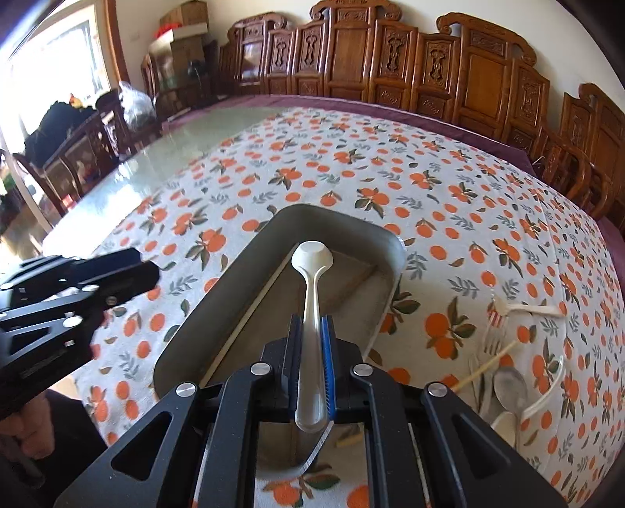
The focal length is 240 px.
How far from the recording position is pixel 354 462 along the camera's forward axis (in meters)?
0.13

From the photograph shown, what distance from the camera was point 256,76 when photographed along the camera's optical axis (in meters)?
1.24

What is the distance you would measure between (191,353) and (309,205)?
0.17 metres

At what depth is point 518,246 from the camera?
0.25 m

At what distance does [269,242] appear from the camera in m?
0.22

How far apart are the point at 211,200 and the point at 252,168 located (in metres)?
0.10

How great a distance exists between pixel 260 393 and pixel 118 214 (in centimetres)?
48.0

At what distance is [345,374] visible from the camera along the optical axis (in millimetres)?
80

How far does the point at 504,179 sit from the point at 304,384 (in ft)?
1.77

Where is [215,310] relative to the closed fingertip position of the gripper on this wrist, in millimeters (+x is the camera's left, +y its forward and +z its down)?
(78, 51, 1)

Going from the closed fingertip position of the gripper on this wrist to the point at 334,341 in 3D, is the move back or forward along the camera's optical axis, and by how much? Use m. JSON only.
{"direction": "back", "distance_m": 0.032}

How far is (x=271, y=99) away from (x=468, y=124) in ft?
3.53

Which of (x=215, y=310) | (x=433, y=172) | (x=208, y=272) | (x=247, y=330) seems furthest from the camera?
(x=433, y=172)

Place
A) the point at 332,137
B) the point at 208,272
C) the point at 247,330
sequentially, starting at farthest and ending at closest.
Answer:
the point at 332,137
the point at 208,272
the point at 247,330

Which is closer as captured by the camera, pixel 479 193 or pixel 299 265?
pixel 299 265

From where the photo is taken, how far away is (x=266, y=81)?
122.6cm

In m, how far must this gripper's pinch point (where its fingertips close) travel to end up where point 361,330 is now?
0.09

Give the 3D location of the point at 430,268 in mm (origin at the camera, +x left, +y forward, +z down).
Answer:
(-129, 238, 5)

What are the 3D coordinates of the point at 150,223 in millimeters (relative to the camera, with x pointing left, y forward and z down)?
(257, 319, -65)

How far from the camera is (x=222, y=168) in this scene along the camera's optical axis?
399mm

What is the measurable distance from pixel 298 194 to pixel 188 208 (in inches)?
6.83

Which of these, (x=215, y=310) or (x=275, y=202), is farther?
(x=275, y=202)

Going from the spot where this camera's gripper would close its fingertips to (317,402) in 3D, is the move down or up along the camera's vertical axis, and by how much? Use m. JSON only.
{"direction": "down", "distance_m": 0.023}

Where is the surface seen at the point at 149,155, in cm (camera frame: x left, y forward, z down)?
(46.9, 52.9, -31.4)

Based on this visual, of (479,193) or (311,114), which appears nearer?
(479,193)

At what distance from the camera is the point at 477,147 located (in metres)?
0.70

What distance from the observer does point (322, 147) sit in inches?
16.62
